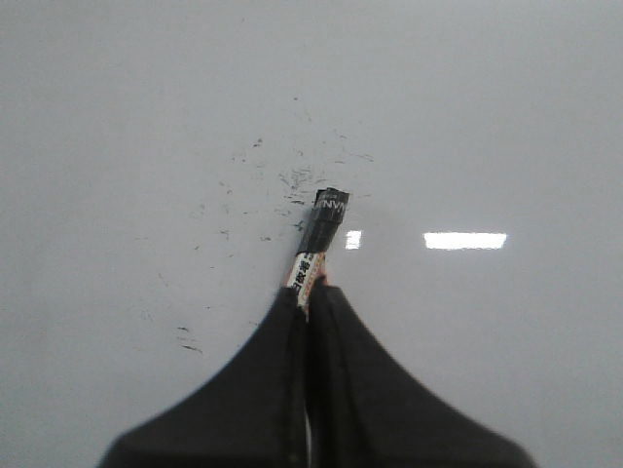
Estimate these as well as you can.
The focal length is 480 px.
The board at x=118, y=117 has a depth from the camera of 13.3 inches.
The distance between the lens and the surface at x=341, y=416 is 2.8 inches.
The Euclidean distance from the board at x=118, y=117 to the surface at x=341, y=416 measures 12.5 inches.
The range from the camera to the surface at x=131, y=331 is 12.5 inches.
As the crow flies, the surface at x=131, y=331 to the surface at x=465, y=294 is 8.8 inches.
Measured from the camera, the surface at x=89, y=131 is 13.3 inches away.
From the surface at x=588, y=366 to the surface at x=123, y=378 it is 12.0 inches.
